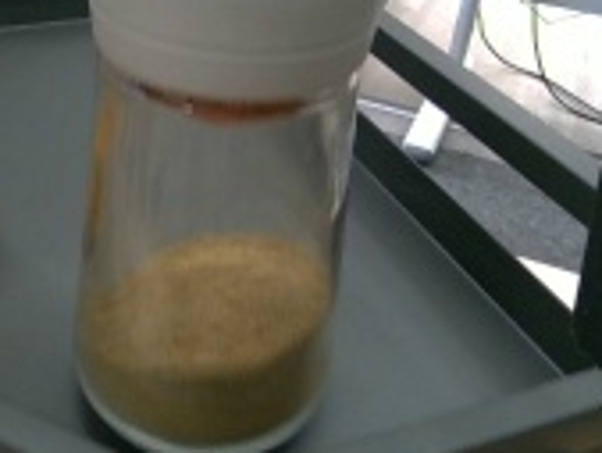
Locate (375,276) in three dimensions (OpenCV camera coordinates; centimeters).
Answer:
(2.3, 1.6, 26.1)

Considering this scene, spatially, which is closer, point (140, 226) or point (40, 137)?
point (140, 226)

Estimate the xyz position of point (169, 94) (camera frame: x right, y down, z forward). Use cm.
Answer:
(-2.4, -2.4, 13.7)

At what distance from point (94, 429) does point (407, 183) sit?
0.15 meters

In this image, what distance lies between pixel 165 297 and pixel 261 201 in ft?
0.10

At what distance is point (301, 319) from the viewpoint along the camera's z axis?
174mm

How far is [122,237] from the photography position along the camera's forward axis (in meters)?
0.16

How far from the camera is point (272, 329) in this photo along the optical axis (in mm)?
170

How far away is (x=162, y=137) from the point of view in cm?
14.3

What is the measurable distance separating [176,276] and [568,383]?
0.10m

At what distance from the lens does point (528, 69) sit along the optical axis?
2.03 metres

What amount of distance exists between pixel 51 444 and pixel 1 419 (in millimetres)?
14

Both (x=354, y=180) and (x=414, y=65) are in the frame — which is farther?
(x=354, y=180)

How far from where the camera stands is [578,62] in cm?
211.5

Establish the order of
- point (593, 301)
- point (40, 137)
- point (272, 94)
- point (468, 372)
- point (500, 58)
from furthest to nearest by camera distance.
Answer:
point (500, 58)
point (40, 137)
point (468, 372)
point (272, 94)
point (593, 301)

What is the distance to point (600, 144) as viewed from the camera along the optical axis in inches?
71.63

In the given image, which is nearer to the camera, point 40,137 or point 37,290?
point 37,290

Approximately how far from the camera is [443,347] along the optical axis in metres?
0.24

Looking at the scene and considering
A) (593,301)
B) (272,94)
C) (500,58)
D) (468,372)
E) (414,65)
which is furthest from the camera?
(500,58)

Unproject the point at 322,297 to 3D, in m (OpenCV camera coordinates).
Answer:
(0.004, 0.016, 0.177)

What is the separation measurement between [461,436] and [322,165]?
2.93 inches

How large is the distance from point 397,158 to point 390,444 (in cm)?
13.3

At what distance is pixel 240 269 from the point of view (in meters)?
0.16
